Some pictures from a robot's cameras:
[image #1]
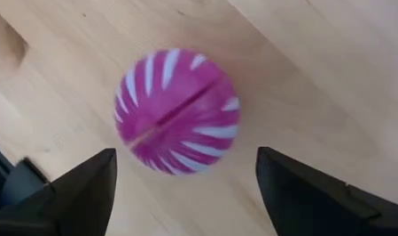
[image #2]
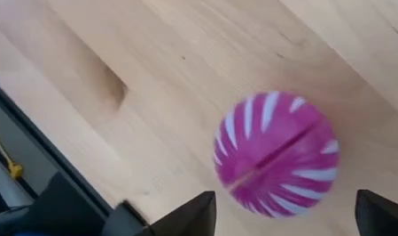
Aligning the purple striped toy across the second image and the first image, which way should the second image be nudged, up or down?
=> Up
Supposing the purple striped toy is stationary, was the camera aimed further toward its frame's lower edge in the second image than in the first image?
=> No
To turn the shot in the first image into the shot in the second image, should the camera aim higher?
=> Yes
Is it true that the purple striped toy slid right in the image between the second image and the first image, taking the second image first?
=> No
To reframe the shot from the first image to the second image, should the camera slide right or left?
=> Left
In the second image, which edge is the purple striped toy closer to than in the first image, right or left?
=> Right
